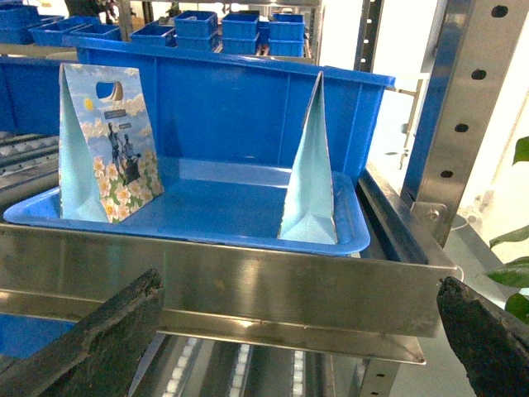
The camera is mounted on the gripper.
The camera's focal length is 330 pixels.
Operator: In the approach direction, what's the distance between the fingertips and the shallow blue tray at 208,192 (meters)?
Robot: 0.329 meters.
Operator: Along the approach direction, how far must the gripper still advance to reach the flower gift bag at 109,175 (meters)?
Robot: 0.228 meters.
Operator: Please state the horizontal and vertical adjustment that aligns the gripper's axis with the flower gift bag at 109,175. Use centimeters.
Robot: Left: 18.1 centimeters, then down: 7.5 centimeters.
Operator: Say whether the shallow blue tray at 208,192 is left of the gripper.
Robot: Yep.
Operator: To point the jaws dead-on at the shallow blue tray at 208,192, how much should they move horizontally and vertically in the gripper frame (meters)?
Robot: Left: 0.104 meters, then down: 0.148 meters.
